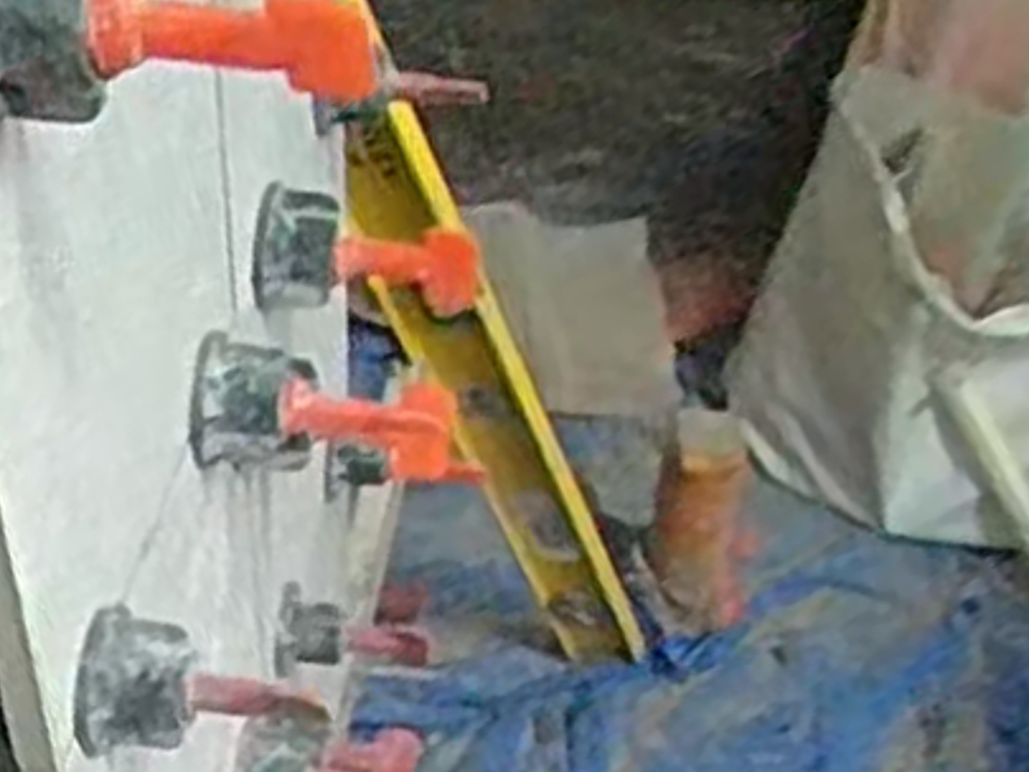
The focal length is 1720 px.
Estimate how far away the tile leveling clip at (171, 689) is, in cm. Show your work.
Opposite edges: (73, 738), (326, 709)
Physical span ≈ 5.3 cm
Span in the image = √((326 - 73)² + (738 - 709)²) = 255 px
Distance from the camera = focal length · physical span / span in the image = 1720 · 5.3 / 255 = 35.7 cm
